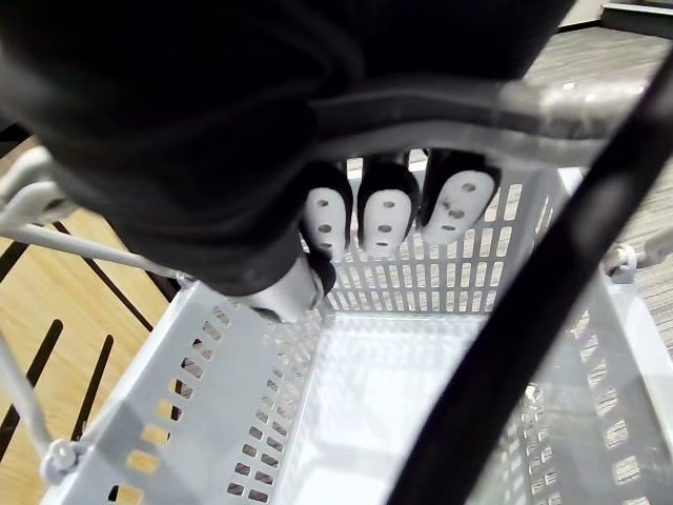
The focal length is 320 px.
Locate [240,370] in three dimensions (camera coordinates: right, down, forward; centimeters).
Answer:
(-7.2, 8.7, 25.9)

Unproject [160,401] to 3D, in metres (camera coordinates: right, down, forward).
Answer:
(-0.102, 0.083, 0.193)

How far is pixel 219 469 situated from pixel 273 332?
0.378ft

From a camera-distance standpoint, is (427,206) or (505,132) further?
(427,206)

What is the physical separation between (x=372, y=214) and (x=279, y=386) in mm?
258

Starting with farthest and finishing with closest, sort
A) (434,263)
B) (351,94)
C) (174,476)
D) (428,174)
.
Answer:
(434,263)
(174,476)
(428,174)
(351,94)

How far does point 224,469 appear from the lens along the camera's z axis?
23.7 centimetres

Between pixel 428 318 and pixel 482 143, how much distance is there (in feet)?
1.085

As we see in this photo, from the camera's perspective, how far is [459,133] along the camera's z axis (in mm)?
68

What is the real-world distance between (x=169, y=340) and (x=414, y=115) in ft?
0.674

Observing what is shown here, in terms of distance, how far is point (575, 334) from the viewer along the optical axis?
186mm

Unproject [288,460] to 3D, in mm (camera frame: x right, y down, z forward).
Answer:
(-40, 198, 321)

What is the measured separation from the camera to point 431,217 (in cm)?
9.6

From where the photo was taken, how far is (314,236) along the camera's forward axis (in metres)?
0.100

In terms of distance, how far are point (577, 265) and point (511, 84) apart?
3.7cm

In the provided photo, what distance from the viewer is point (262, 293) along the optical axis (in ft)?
0.287

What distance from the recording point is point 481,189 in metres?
0.083

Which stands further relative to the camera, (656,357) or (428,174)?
(656,357)

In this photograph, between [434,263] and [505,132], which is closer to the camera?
[505,132]

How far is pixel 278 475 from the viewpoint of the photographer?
0.301 metres

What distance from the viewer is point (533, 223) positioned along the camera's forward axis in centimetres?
23.9

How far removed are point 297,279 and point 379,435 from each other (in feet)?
0.966

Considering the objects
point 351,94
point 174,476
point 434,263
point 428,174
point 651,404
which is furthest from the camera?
point 434,263
